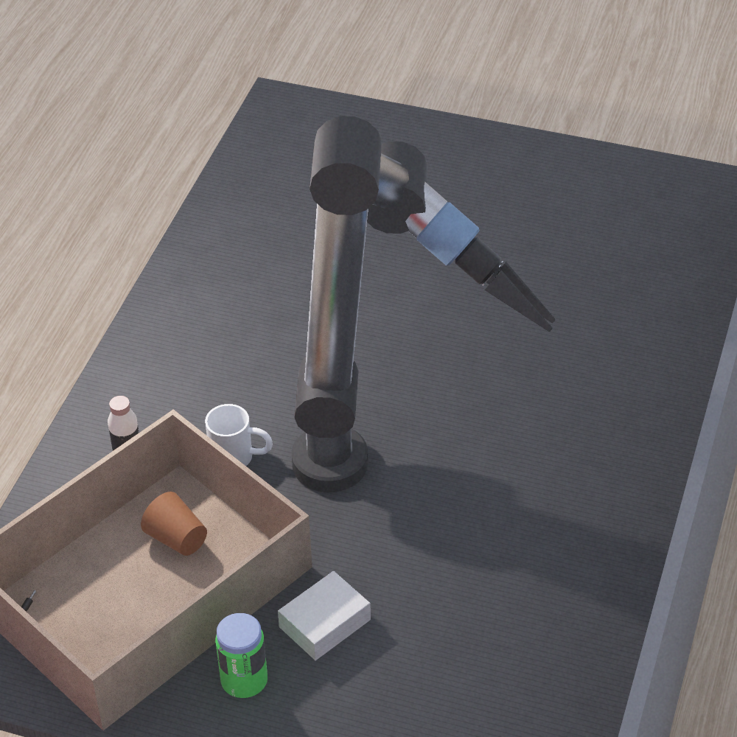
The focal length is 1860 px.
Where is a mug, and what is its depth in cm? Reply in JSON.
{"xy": [235, 432], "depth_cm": 293.2}
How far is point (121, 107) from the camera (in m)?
4.559
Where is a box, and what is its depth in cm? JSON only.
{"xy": [324, 615], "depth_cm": 265.5}
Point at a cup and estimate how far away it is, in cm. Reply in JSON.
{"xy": [174, 524], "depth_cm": 274.3}
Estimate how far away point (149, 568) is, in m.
2.769
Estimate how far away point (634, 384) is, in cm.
301.8
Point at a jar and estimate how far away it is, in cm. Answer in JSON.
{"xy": [241, 655], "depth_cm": 253.5}
